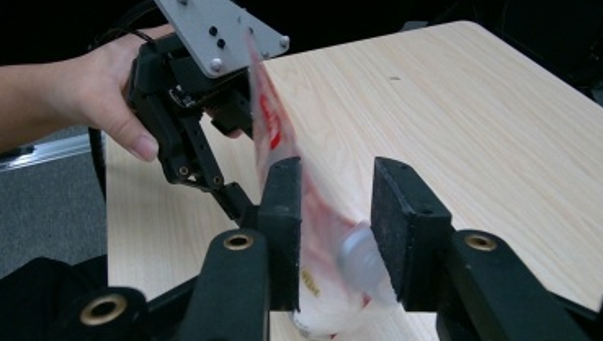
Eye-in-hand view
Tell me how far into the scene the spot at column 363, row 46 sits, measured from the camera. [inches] ~21.3 inches
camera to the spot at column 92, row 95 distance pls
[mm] ~238 millimeters
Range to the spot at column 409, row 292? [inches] ~3.2 inches
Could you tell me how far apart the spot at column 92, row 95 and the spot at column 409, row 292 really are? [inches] ~9.5 inches
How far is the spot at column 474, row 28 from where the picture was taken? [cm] ~57.9 centimeters
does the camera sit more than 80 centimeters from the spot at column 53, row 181 yep
